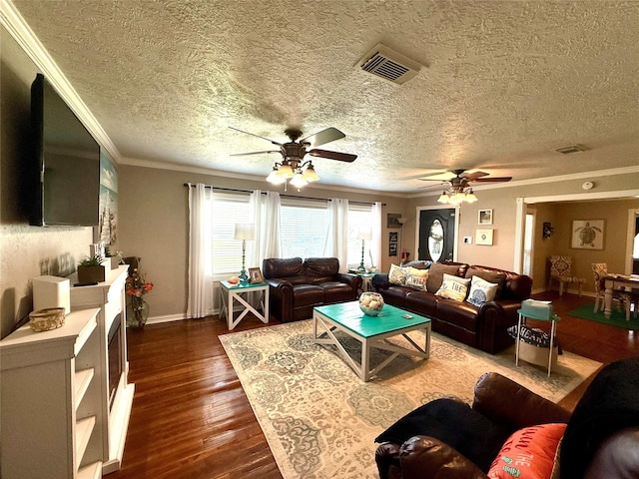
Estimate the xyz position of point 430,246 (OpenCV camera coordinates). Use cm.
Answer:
(269, 18, 600)

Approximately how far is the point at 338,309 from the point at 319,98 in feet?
7.90

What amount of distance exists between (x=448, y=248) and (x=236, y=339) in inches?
187

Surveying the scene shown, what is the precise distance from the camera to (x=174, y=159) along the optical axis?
353 centimetres

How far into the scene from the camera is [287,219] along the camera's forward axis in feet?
16.2

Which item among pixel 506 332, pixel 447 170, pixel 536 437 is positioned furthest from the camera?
pixel 447 170

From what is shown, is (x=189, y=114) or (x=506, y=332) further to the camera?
(x=506, y=332)

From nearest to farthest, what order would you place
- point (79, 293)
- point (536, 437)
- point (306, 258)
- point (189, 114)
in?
point (536, 437) < point (79, 293) < point (189, 114) < point (306, 258)

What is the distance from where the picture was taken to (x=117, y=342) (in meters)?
2.00

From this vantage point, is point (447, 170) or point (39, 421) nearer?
point (39, 421)

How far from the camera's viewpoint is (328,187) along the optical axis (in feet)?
17.4

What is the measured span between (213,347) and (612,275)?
6.80 m

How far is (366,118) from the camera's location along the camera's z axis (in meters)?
2.10

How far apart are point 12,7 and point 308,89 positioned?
1.38m

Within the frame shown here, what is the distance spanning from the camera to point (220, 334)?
11.4 ft

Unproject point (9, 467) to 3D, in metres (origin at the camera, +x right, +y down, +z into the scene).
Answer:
(-1.26, 0.93, 1.01)

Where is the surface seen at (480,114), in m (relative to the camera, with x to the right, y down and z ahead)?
(1.29, -1.00, 1.99)

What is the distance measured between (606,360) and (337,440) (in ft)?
11.2

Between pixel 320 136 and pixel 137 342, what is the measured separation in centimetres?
337

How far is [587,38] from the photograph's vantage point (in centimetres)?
117

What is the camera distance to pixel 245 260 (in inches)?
179

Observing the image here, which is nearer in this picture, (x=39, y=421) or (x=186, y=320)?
(x=39, y=421)

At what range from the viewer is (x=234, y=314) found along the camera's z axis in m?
4.21
